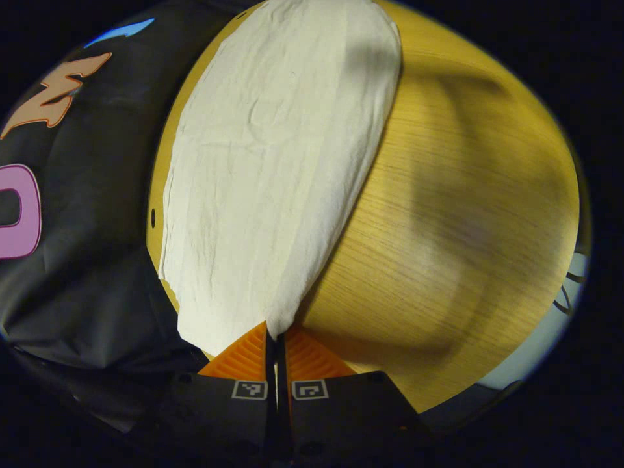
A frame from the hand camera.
* **estimated depth of the white trousers seen at (272,168):** 5.1 inches.
* **the wooden table seen at (448,214) z-depth:** 2.9 inches.
* **the point at (331,362) distance from viewpoint:** 3.2 inches.
* **the point at (152,308) depth value:** 20.6 inches.
* **the point at (192,242) depth from viewpoint:** 8.1 inches.
